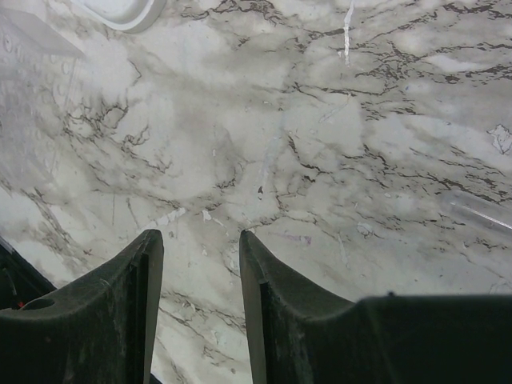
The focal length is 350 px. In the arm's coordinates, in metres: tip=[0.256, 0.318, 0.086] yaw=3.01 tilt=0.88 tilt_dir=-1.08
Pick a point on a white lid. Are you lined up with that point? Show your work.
White lid: at (131, 20)
Spot straight below the gripper: (273, 205)
Offset right in the image ≈ -0.094 m
Offset up in the image ≈ 0.115 m
Image right, in the arm's axes = (cos(yaw), sin(yaw)) = (cos(3.01), sin(3.01)) = (-0.991, 0.131)
Image up, in the arm's axes = (-sin(yaw), cos(yaw)) = (-0.131, -0.991)
Move = offset right * image right + offset up * image up = -0.094 * (-0.991, 0.131) + 0.115 * (-0.131, -0.991) = (0.078, -0.126) m
Goal = tip + move = (0.256, 0.318) + (0.078, -0.126) = (0.334, 0.192) m
Length of the move = sqrt(0.078^2 + (-0.126)^2) = 0.148 m
Lined up (within 0.02 m)? 0.148 >= 0.02, so no
